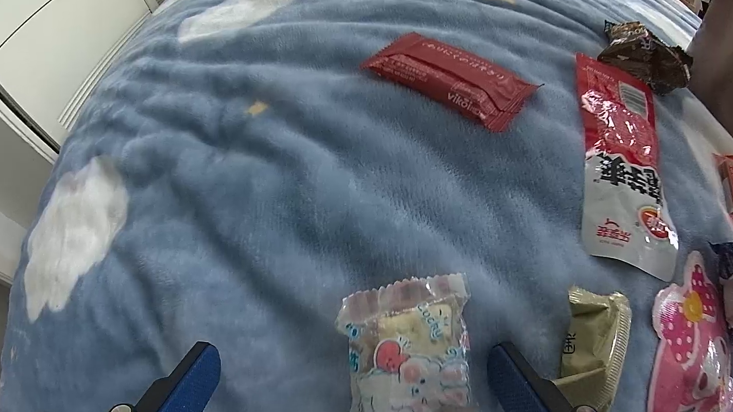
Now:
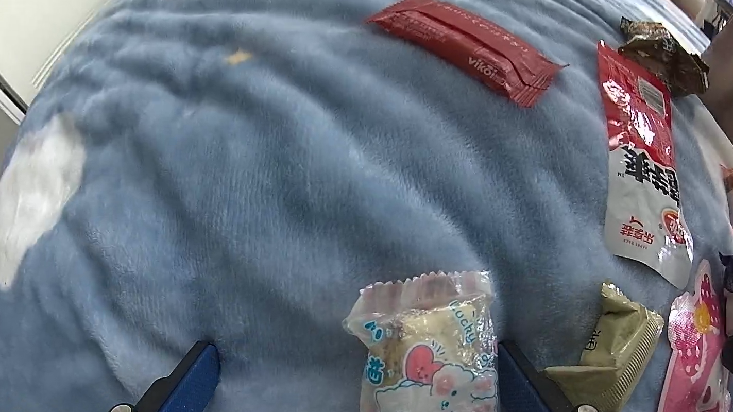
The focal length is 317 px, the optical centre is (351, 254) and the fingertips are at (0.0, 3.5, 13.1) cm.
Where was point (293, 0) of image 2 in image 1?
[299, 49]
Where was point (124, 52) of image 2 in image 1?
[153, 101]
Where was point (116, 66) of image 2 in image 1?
[147, 114]
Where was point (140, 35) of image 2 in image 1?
[166, 84]
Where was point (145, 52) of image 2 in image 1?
[173, 101]
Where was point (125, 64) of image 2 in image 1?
[156, 112]
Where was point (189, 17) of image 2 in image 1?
[209, 67]
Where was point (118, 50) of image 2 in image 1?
[147, 98]
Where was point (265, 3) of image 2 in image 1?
[274, 53]
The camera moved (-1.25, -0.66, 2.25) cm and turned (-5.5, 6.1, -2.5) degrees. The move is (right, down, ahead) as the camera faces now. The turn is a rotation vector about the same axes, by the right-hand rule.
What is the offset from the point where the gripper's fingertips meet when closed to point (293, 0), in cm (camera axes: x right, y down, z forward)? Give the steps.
Match in image 1: (299, 49)
Lens distortion: too large to triangulate
Depth ≈ 13.6 cm
Right of the camera ≈ -3.3 cm
Down from the camera ≈ -14.6 cm
Offset = (right, down, depth) - fingertips = (-3.3, -14.6, 13.6) - (0.0, 3.5, 13.1) = (-3.3, -18.1, 0.5) cm
If I closed now, would that point be between the fingertips? no
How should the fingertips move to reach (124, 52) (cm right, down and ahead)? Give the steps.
Match in image 1: (153, 101)
Lens distortion: too large to triangulate
Depth ≈ 14.9 cm
Right of the camera ≈ -16.4 cm
Down from the camera ≈ -14.6 cm
Offset = (right, down, depth) - fingertips = (-16.4, -14.6, 14.9) - (0.0, 3.5, 13.1) = (-16.4, -18.1, 1.8) cm
If I closed now, would that point be between the fingertips? no
